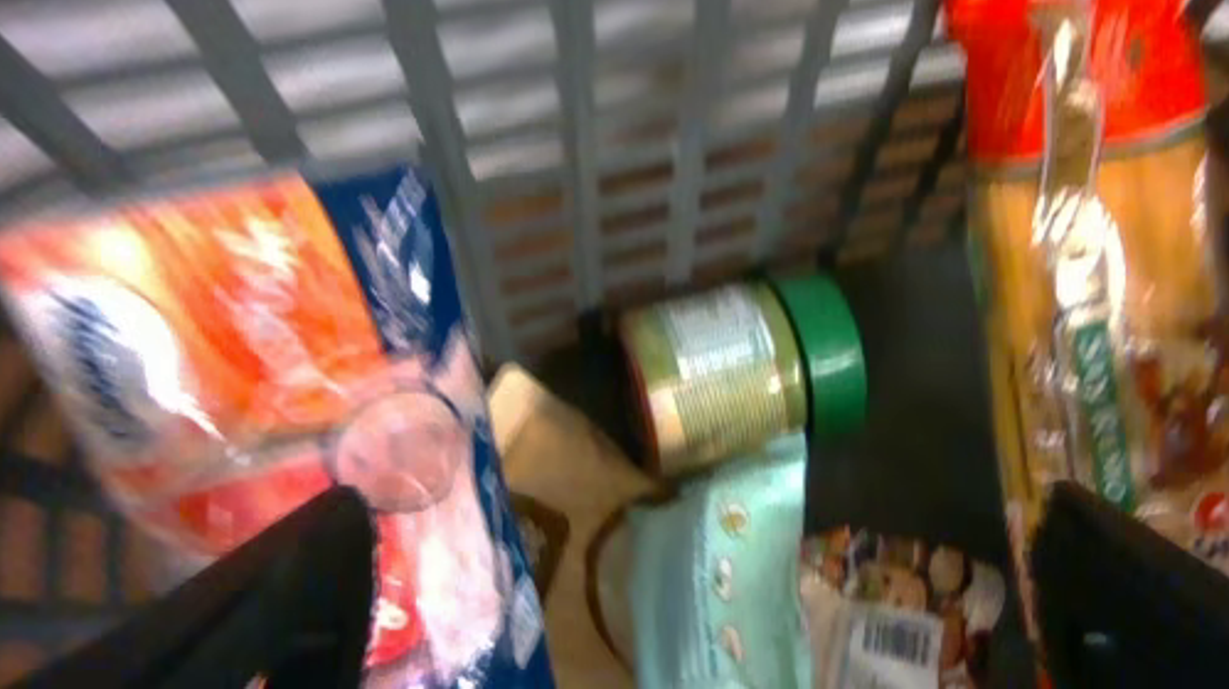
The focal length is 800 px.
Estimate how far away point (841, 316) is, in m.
0.304
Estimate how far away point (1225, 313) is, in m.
0.268
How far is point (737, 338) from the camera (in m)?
0.290
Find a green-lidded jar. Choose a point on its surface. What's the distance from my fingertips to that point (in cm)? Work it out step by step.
Where the fingertips would meet: at (724, 530), depth ≈ 9.5 cm
Green-lidded jar: at (735, 345), depth ≈ 28.9 cm
Ahead = object depth − fingertip depth = 28.9 − 9.5 = 19.4 cm
Right of the fingertips ≈ 0.2 cm
Down from the fingertips ≈ 0.1 cm
Total distance = √(ahead² + right² + down²) = √(19.4² + 0.2² + 0.1²) = 19.4 cm
